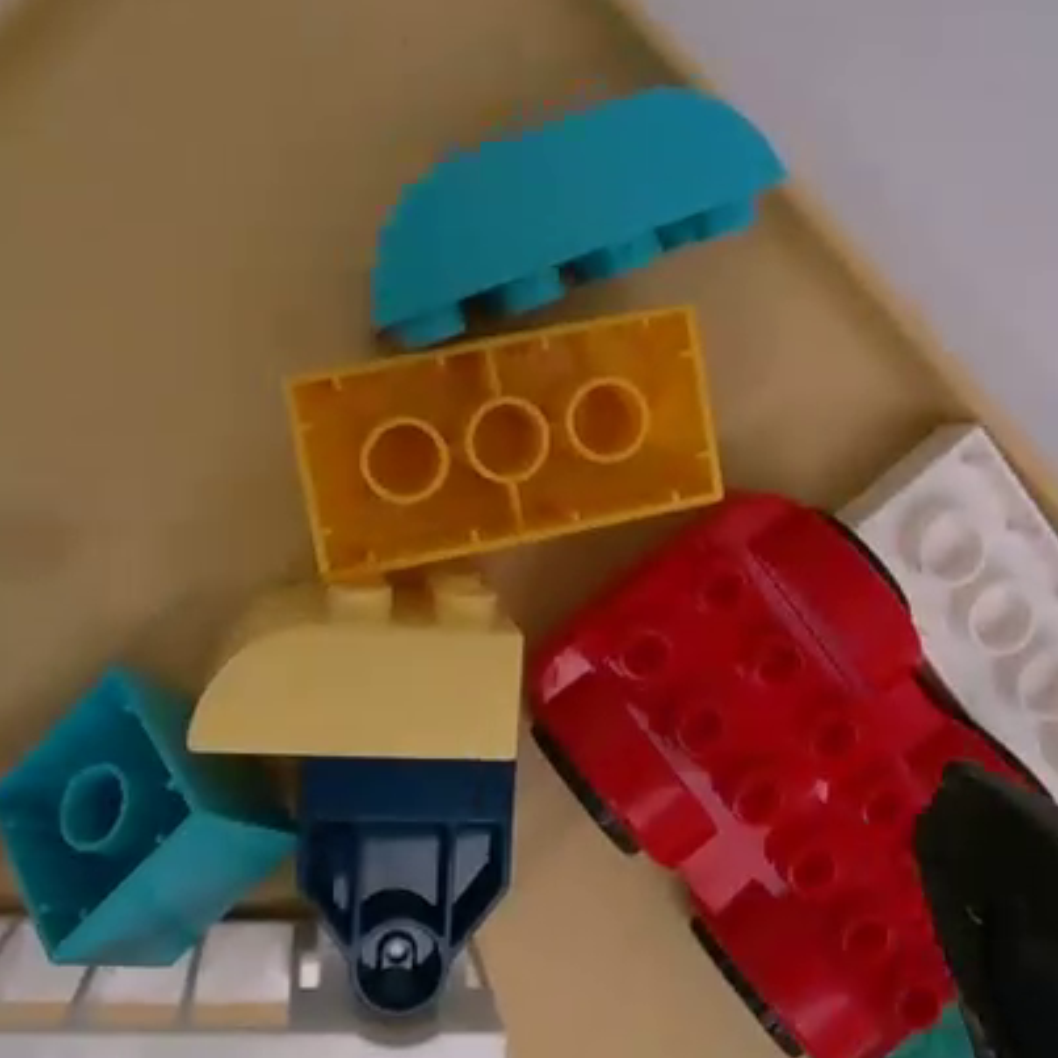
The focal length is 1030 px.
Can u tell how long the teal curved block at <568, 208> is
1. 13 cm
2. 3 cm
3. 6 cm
3
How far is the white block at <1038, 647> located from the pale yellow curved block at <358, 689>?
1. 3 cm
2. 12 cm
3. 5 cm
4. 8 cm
2
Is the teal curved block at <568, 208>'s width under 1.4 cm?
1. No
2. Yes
1
